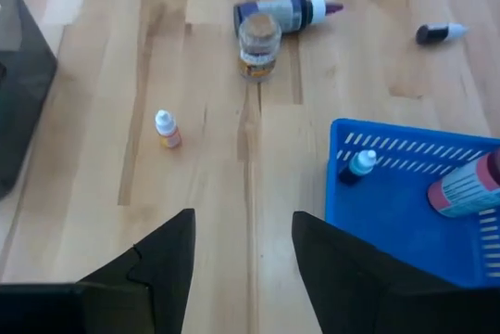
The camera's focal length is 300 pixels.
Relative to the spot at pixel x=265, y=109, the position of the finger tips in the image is lower.
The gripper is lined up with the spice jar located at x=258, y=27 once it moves 3 cm to the right and 8 cm up.
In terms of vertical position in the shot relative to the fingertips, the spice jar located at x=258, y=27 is further up.
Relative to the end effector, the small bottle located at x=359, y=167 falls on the right.
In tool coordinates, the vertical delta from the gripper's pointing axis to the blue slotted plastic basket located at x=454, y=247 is 9 cm down.
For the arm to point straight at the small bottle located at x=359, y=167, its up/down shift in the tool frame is 2 cm down.
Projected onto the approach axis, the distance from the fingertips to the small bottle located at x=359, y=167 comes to 12 cm.
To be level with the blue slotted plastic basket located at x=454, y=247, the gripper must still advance 12 cm.
